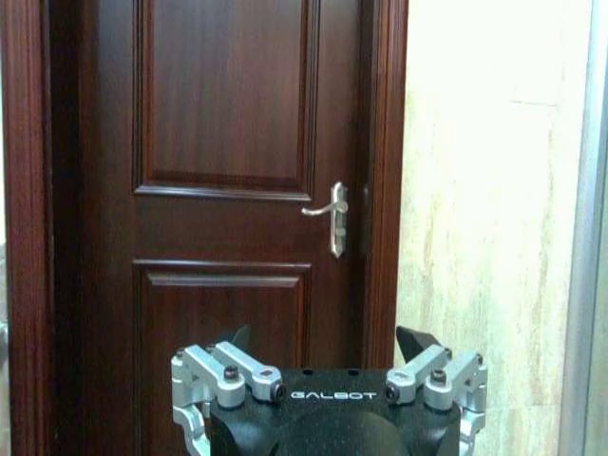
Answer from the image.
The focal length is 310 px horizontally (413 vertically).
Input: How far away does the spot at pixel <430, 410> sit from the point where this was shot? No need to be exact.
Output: About 128 mm.
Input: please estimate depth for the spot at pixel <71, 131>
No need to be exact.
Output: About 695 mm.
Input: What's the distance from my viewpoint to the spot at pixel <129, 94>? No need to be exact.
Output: About 745 mm.
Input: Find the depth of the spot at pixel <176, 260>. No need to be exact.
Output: About 775 mm.
